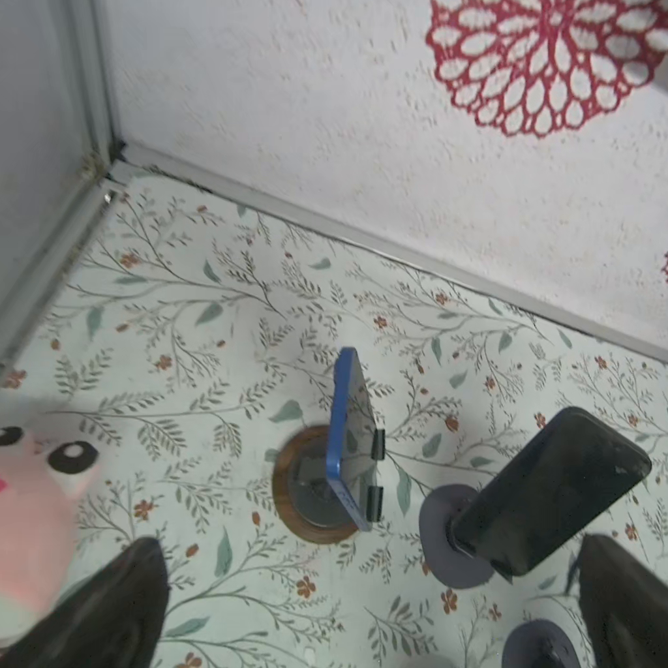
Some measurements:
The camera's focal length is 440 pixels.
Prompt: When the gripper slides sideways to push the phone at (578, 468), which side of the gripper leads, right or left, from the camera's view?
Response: Right

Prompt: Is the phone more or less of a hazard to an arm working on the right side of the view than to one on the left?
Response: More

